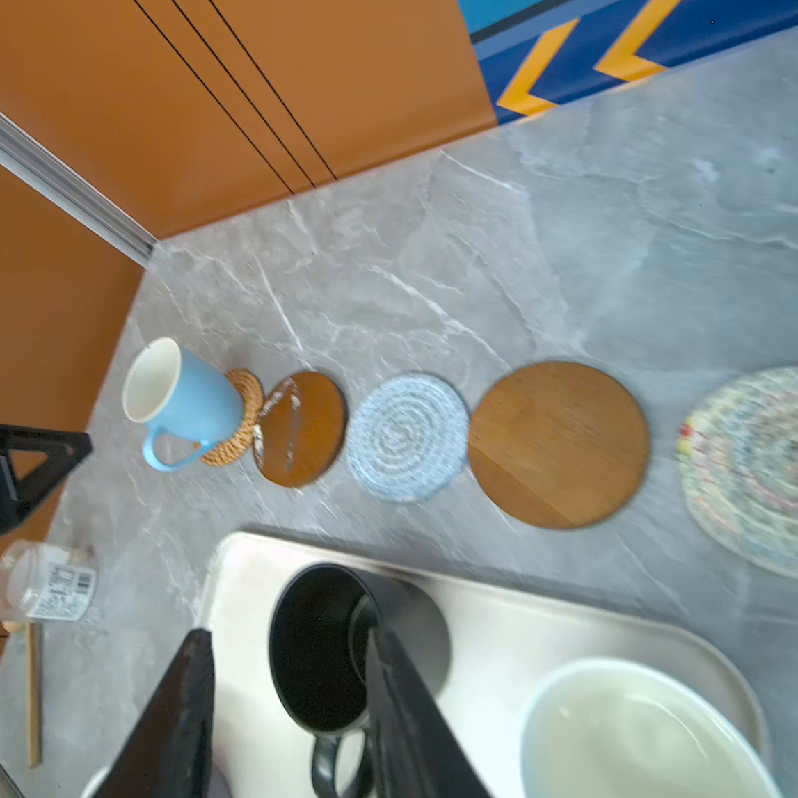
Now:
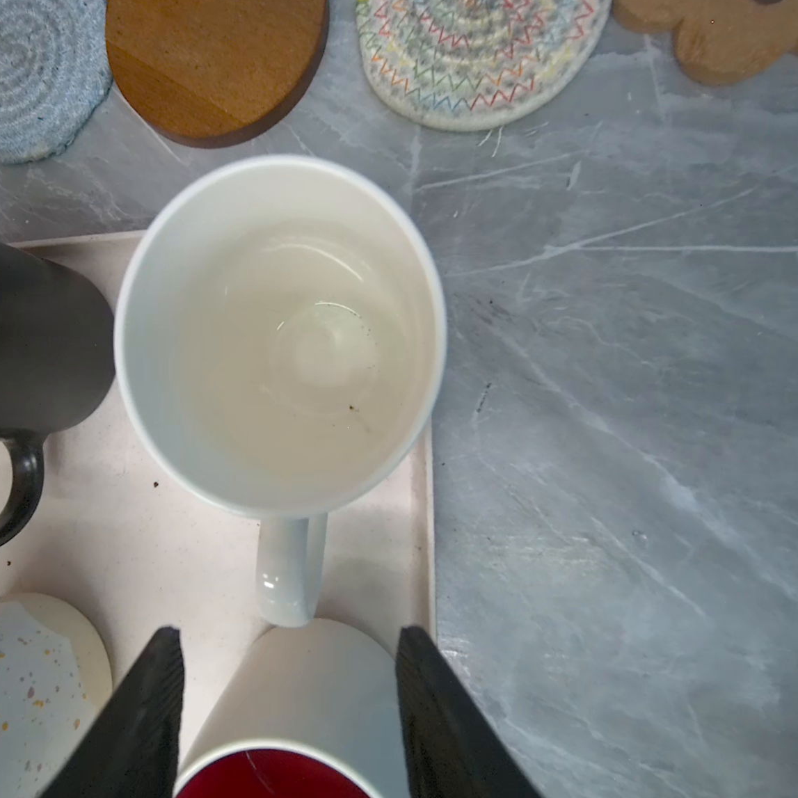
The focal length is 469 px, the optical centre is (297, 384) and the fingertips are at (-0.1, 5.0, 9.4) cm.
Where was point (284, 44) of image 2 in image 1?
[611, 473]
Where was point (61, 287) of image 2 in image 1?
[414, 605]
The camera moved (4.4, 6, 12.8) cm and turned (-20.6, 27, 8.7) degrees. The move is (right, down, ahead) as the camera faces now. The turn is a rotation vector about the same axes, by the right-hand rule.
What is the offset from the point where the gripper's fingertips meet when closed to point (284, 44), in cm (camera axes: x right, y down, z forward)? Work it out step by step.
Match in image 1: (611, 473)
Lens distortion: small, but non-square pixels can throw off triangulation
Estimated depth ≈ 21.1 cm
Right of the camera ≈ -0.6 cm
Down from the camera ≈ -14.3 cm
From the fingertips = (right, down, depth) - fingertips = (-0.6, -14.3, 21.1) - (-0.1, 5.0, 9.4) = (-0.5, -19.3, 11.7) cm
Between the fingers? no
